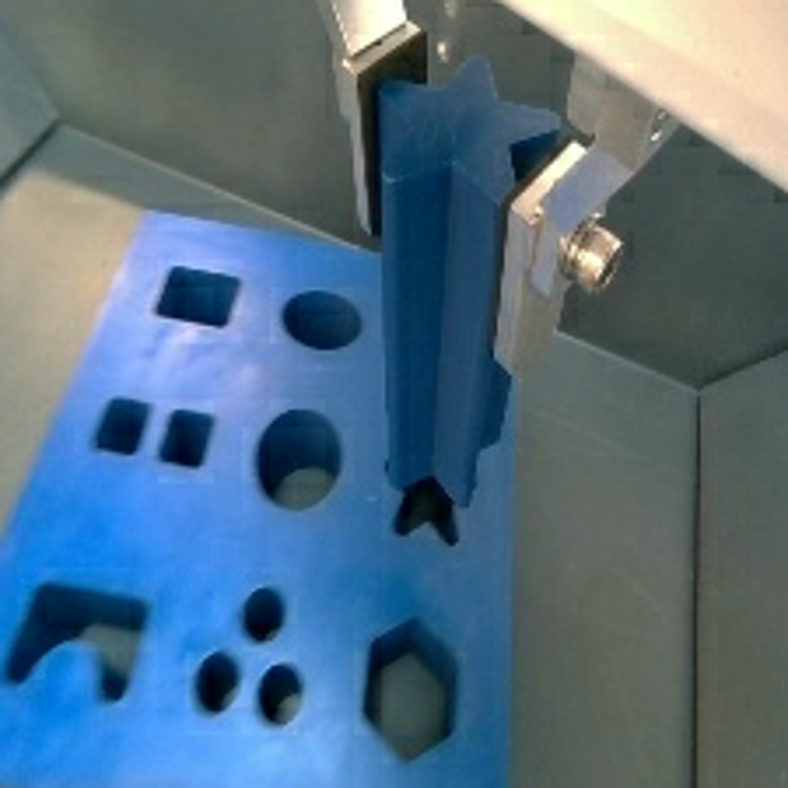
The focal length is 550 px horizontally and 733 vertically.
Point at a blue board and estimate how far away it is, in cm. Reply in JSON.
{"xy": [183, 628], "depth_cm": 23.2}
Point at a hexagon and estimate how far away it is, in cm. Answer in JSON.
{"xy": [411, 677], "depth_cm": 27.5}
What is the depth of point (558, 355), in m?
0.380
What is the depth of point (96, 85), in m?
0.406
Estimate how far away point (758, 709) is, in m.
0.262
